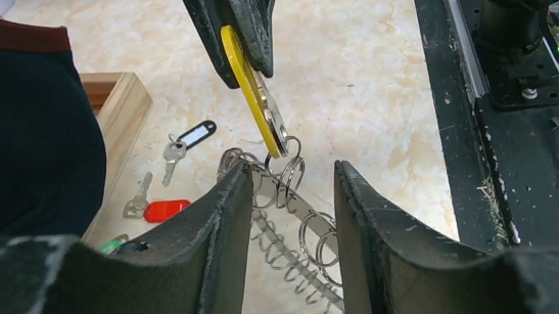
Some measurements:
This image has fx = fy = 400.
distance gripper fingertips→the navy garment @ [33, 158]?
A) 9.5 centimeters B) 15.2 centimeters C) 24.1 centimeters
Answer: C
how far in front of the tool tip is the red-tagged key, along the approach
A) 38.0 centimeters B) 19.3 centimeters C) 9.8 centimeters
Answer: C
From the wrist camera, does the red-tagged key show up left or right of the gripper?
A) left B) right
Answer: A
